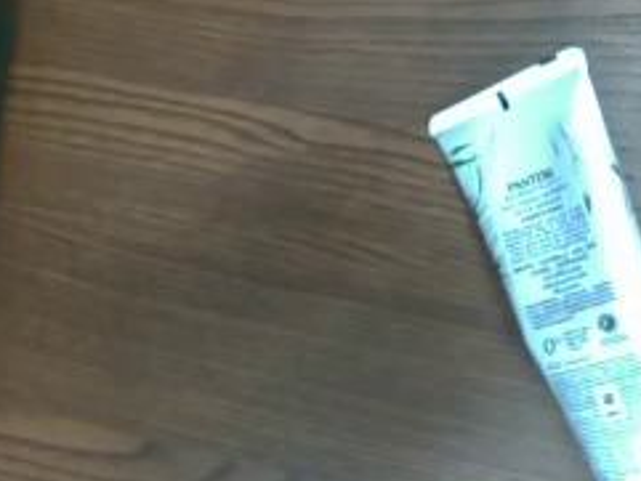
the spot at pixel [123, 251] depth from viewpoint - 41.0 cm.
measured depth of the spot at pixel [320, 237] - 39.0 cm.
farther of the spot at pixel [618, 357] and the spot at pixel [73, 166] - The spot at pixel [73, 166].
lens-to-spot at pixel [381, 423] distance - 39.2 cm.
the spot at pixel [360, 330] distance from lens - 39.0 cm.
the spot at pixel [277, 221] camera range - 39.3 cm.
